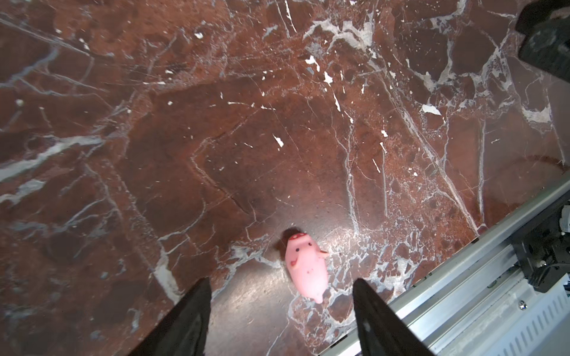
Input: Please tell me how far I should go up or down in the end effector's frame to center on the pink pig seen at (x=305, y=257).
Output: 0.036 m down
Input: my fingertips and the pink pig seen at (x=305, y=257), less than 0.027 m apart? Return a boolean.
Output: false
